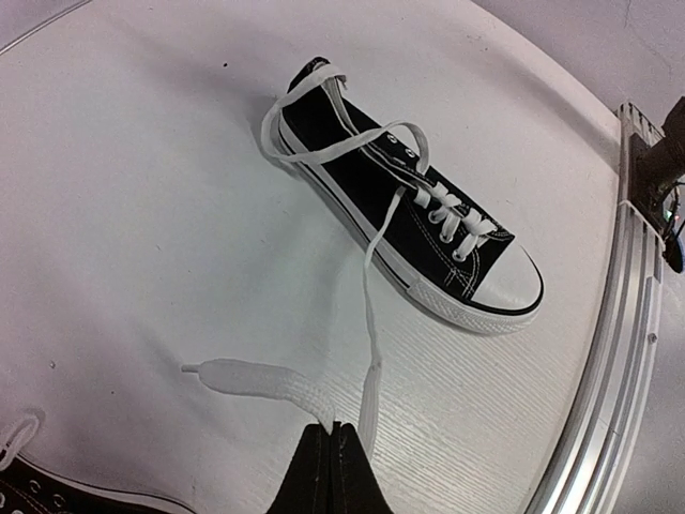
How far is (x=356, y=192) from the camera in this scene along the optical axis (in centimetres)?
24.8

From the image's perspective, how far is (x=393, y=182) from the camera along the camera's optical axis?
0.238 m

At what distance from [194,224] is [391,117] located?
0.206m

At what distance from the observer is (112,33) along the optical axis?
30.7 cm

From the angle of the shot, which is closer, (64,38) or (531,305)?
(531,305)

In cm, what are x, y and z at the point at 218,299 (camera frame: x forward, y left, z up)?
(22.6, 7.4, -3.1)

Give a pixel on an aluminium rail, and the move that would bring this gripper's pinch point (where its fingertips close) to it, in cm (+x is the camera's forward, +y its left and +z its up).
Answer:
(610, 354), offset (17.1, -26.0, -4.7)

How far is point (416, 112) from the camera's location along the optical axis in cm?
34.0

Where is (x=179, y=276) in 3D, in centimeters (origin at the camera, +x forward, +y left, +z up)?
(22.5, 10.1, -1.7)

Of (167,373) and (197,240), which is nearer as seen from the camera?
(167,373)

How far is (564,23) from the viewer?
467 mm

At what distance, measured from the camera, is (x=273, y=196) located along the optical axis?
10.43 inches

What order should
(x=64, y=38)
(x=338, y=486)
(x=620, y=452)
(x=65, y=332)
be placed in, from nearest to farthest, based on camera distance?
1. (x=338, y=486)
2. (x=65, y=332)
3. (x=620, y=452)
4. (x=64, y=38)

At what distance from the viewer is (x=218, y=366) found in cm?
20.8

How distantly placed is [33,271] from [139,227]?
8.9 cm

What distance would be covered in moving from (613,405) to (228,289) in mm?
344

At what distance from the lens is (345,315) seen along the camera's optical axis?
240 millimetres

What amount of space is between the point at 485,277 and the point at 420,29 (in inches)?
14.51
